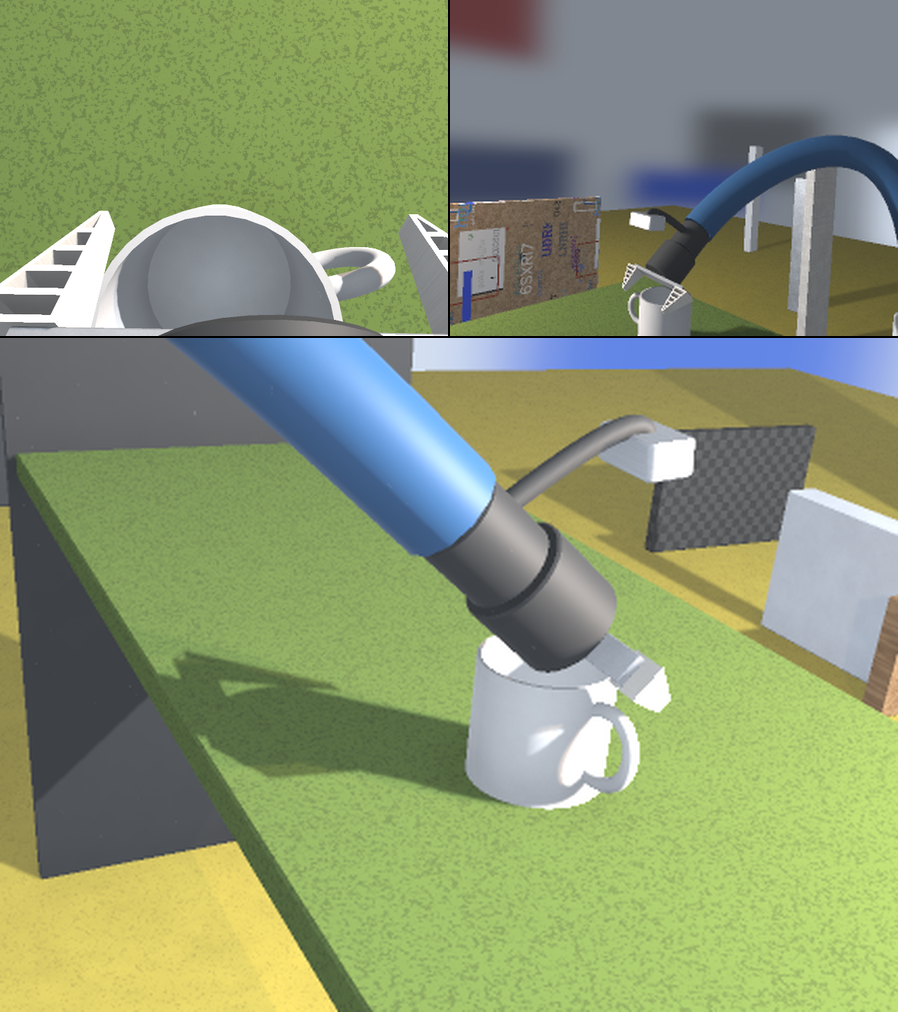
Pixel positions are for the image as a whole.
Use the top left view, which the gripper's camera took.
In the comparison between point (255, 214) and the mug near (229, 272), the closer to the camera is point (255, 214).
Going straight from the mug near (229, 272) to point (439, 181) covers 14.3 cm.
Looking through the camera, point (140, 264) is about 16.5 cm away.
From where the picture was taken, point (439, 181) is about 20.3 cm away.
